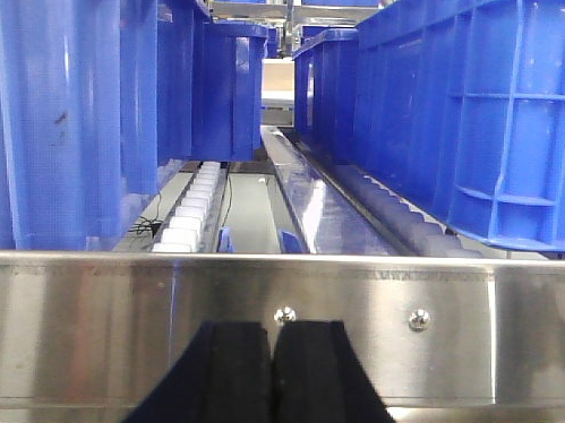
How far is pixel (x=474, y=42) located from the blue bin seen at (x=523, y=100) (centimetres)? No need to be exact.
5
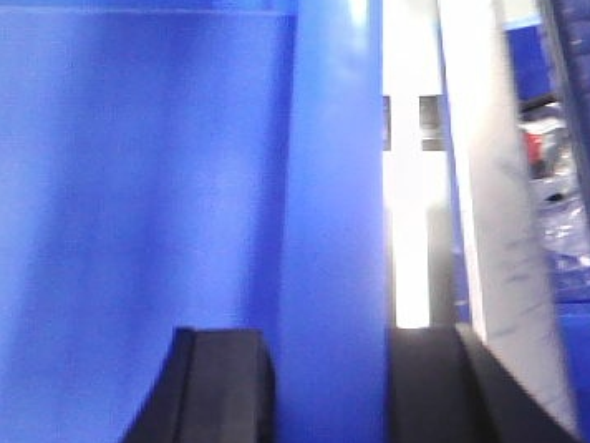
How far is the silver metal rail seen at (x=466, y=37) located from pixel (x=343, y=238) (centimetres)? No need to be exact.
36
